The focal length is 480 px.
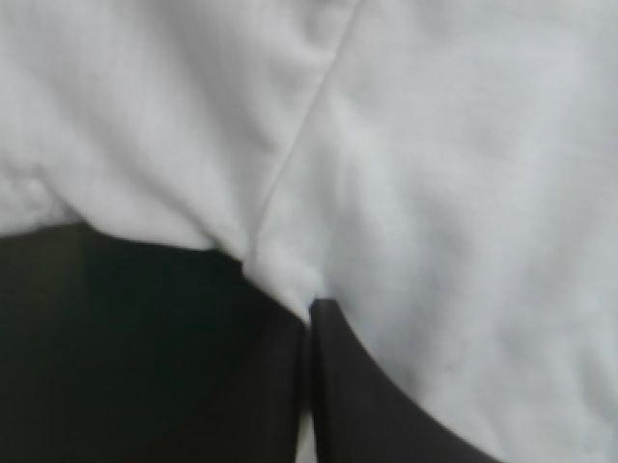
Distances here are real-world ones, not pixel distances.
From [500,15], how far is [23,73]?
0.101 meters

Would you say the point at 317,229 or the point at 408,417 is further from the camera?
the point at 317,229

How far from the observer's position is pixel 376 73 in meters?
0.104

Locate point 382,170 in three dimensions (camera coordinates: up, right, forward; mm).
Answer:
(8, 17, 107)

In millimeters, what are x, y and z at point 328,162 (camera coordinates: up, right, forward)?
(10, 5, 106)

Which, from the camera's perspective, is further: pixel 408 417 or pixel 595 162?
pixel 595 162

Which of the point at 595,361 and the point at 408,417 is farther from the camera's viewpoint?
the point at 595,361

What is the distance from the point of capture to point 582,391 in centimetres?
12.8

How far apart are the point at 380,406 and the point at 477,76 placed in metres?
0.073

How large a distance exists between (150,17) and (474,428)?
12.9 centimetres

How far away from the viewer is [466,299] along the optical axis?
0.116 metres

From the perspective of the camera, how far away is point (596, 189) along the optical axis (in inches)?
4.50

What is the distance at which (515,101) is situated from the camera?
0.352ft

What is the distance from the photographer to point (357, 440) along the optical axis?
0.063 metres

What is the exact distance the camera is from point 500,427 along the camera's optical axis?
0.428ft

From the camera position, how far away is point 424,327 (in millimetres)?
118

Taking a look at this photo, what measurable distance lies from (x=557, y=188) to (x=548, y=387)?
0.054 metres

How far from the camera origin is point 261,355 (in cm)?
8.8

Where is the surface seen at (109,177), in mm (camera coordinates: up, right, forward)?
(7, -43, 106)

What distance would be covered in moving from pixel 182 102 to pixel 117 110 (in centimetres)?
1.4

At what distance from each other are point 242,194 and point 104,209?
3.1 cm
